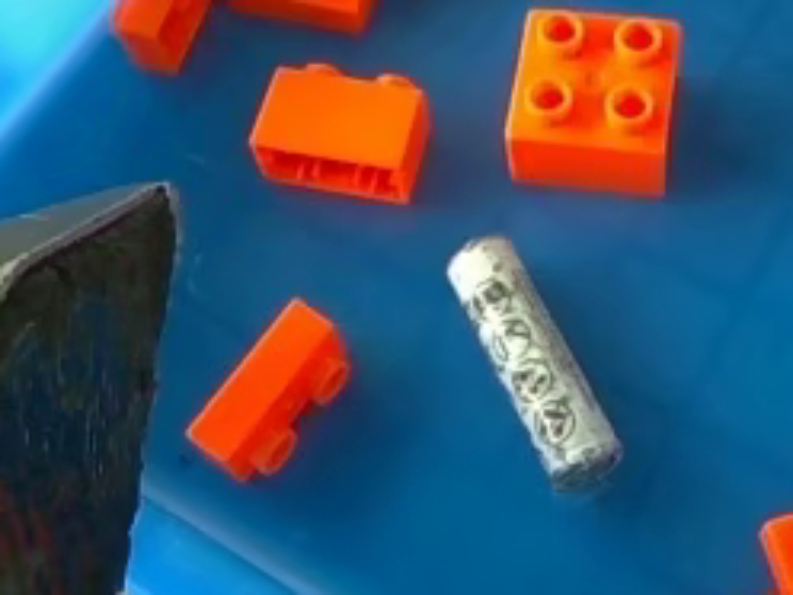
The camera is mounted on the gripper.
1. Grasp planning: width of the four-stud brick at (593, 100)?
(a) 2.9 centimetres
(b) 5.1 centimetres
a
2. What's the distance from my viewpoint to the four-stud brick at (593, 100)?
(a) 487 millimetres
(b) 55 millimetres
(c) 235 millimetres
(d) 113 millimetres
c
